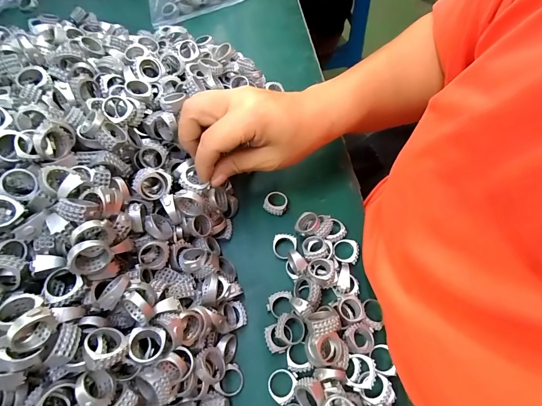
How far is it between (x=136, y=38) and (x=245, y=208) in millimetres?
217

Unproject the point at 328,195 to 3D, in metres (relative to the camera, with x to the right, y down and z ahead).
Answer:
(0.060, -0.008, 0.329)

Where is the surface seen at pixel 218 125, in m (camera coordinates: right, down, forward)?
(-0.039, -0.058, 0.237)

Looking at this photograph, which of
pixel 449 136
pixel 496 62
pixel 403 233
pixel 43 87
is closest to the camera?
pixel 496 62

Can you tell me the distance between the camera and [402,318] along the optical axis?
22.3cm

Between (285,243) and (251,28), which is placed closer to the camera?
(285,243)

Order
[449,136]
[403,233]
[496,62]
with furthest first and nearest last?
[403,233] > [449,136] > [496,62]

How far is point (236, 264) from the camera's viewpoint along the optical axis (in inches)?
11.99

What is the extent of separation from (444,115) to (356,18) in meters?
1.058

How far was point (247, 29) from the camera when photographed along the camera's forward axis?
439 millimetres

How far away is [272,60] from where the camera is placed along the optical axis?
1.336ft

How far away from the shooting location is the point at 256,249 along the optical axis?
12.21 inches

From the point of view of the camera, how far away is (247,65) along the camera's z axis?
1.198ft

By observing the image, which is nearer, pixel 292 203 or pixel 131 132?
pixel 131 132

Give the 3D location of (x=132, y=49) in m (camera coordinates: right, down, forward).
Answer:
(-0.136, -0.151, 0.315)

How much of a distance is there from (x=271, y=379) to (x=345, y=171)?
21.0 cm

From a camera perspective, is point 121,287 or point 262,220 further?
point 262,220

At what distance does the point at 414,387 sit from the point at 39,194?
11.13 inches

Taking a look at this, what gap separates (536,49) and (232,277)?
0.252 m

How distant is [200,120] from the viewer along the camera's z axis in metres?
0.243

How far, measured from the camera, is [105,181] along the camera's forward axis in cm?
23.9

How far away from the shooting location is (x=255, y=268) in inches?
11.93

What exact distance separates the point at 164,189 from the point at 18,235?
0.101 meters
